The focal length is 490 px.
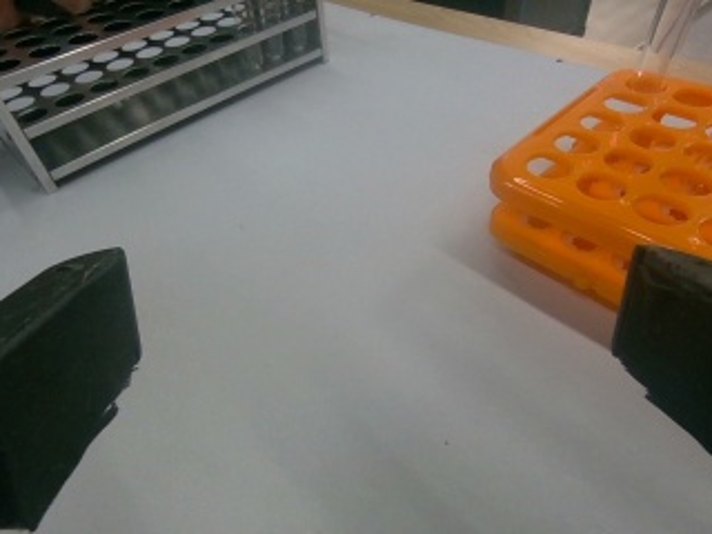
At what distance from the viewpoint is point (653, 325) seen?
3.03 inches

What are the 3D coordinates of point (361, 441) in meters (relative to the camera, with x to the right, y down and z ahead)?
(0.002, 0.063, 0.175)

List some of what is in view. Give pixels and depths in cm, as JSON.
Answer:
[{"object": "orange rack", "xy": [670, 167], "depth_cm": 19.6}, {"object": "metal rack", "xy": [136, 76], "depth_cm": 31.3}]

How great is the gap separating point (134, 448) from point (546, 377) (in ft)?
0.52

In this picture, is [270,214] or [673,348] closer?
[673,348]

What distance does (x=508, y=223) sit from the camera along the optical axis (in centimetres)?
22.0

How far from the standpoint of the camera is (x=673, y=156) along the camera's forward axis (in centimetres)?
20.1

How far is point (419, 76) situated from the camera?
1.241 feet

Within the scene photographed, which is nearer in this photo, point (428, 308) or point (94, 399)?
point (94, 399)

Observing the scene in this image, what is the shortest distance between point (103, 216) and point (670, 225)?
282mm

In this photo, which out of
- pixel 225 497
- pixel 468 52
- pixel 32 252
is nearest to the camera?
pixel 225 497

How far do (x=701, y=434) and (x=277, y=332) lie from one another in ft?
0.54

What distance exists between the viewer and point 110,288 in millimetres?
77

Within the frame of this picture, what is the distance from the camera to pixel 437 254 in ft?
0.79

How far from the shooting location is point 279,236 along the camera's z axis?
0.26 metres

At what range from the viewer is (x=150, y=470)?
0.564 ft

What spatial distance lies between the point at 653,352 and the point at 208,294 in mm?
194

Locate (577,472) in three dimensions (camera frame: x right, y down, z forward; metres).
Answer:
(0.074, 0.069, 0.163)
